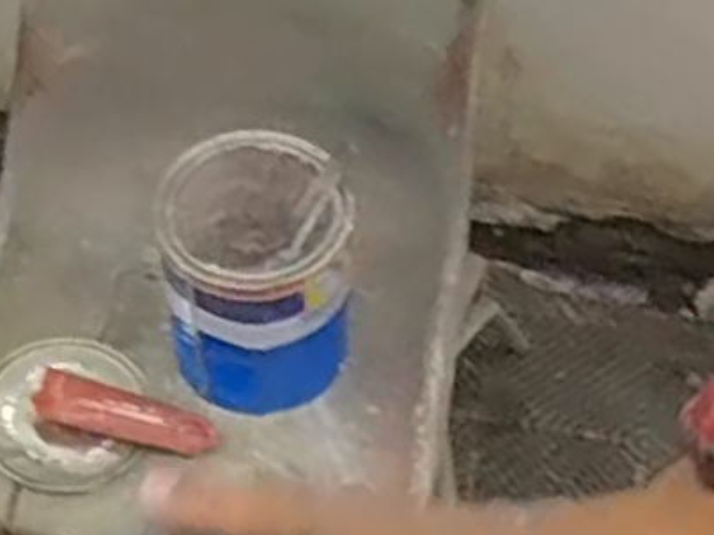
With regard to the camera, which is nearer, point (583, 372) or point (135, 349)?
point (135, 349)

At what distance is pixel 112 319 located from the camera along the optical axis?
122.5cm

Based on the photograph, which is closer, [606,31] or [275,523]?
[275,523]

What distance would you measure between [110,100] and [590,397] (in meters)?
0.79

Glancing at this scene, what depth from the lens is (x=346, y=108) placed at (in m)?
1.21

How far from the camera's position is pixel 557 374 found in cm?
168.4

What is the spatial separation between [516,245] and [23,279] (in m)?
0.93

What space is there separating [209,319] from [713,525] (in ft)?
2.60

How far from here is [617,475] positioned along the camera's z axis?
163.0 cm

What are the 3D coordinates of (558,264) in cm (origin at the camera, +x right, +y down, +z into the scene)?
(30.6, -0.4, 198.8)

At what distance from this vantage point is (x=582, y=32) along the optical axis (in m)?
1.59

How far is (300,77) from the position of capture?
3.884ft

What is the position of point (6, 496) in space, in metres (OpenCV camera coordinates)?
(-0.301, 0.197, 1.083)

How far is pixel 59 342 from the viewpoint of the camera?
1.18m

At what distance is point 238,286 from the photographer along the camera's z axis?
1.05 meters

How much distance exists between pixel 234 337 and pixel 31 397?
0.660 feet

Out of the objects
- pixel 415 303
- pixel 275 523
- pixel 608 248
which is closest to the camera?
pixel 275 523

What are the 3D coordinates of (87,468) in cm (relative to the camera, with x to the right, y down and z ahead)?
(-23.6, 17.7, 111.3)

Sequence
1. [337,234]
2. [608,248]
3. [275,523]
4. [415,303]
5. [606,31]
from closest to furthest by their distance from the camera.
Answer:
1. [275,523]
2. [337,234]
3. [415,303]
4. [606,31]
5. [608,248]

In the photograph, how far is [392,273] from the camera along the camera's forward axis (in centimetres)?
120.9

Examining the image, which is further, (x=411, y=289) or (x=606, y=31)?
(x=606, y=31)

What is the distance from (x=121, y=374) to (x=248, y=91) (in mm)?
288

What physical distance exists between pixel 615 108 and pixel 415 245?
589mm
